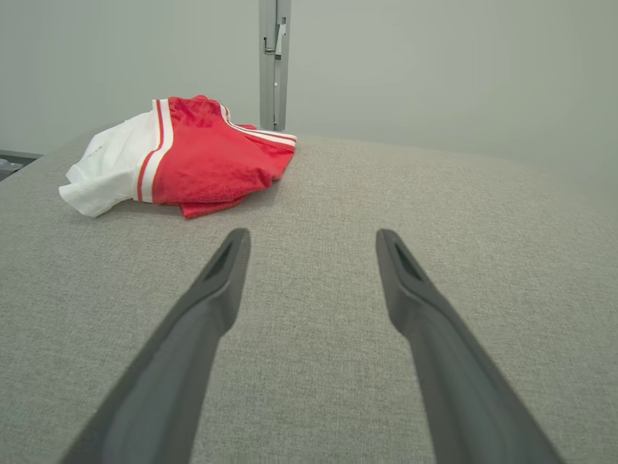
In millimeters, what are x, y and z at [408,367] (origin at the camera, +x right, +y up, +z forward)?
(64, -87, 205)

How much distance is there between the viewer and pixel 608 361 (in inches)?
8.45

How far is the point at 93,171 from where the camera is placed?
306 mm

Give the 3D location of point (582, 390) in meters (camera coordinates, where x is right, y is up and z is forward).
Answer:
(0.178, -0.103, 0.201)

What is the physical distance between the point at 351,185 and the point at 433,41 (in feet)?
1.68

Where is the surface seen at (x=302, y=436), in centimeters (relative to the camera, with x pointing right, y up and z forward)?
(-0.4, -11.6, 17.9)

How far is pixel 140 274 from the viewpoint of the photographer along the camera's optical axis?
0.24 metres

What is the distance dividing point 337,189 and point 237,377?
210mm

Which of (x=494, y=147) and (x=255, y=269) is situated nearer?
(x=255, y=269)

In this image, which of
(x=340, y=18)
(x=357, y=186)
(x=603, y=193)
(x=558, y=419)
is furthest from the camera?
(x=340, y=18)

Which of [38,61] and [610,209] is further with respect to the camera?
[38,61]

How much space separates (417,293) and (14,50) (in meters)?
1.08

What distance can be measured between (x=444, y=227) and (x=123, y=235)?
0.955 feet

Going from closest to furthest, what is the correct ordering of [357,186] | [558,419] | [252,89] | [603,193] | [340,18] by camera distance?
1. [558,419]
2. [357,186]
3. [603,193]
4. [340,18]
5. [252,89]

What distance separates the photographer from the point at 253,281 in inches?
9.37

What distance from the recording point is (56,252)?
24.8 centimetres

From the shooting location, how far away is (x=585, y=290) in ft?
0.84

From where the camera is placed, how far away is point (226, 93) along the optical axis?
2.414 ft

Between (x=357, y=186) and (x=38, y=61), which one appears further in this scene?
(x=38, y=61)

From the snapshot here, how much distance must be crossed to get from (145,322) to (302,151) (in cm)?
28.6

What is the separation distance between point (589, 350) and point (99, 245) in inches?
15.01

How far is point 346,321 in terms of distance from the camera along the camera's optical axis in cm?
22.2

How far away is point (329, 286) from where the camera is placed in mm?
240
